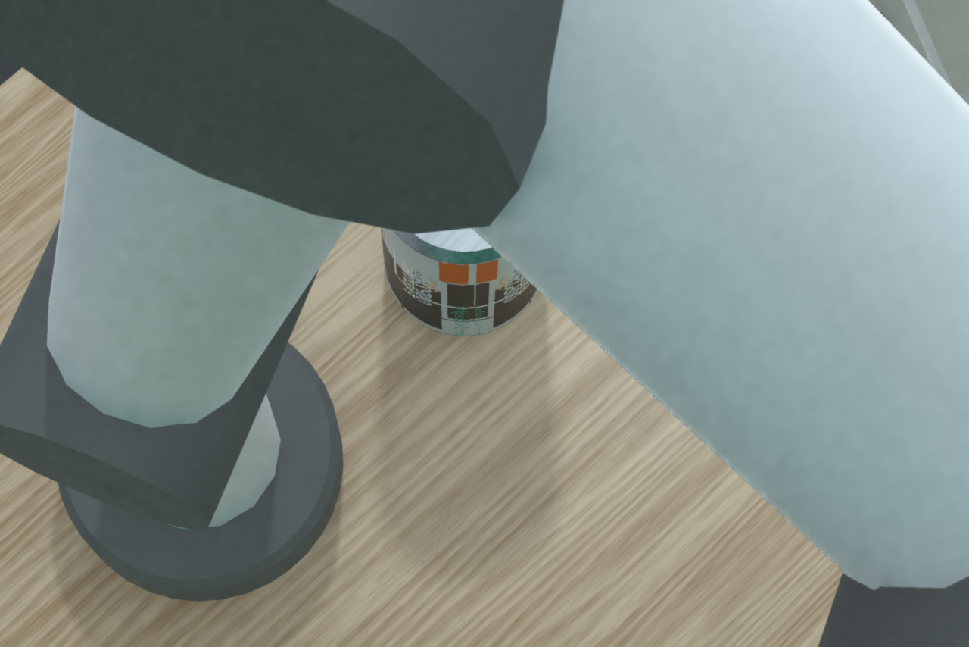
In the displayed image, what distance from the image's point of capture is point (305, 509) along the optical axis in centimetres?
87.3

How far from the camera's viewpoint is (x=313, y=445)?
2.891ft

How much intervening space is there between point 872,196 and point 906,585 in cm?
7.3

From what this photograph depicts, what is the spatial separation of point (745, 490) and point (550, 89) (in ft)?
2.077

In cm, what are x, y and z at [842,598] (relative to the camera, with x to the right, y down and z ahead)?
(6.4, 5.0, 36.5)

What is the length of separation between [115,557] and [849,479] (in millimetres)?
584

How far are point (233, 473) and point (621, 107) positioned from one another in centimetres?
52.9

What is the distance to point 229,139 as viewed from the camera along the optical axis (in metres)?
0.328

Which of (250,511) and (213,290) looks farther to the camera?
(250,511)

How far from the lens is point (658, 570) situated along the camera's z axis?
35.53 inches

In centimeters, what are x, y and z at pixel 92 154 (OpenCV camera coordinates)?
(-8.7, -3.8, 45.1)

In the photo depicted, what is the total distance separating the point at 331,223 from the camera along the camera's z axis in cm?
45.7

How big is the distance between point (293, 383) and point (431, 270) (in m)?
0.088

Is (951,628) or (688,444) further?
(688,444)

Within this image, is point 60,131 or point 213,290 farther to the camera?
point 60,131

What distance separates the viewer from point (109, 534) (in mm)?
869

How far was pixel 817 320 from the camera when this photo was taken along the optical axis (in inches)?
12.37

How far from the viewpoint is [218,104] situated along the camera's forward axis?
12.39 inches

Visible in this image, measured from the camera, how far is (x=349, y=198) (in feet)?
1.093

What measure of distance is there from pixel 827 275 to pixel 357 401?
0.623m

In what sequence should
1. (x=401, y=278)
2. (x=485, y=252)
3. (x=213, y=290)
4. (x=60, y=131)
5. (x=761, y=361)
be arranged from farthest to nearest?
(x=60, y=131) > (x=401, y=278) > (x=485, y=252) > (x=213, y=290) > (x=761, y=361)

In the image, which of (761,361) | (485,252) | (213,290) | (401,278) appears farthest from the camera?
(401,278)

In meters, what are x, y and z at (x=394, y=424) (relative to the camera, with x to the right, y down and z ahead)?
(-0.041, 0.046, 0.921)
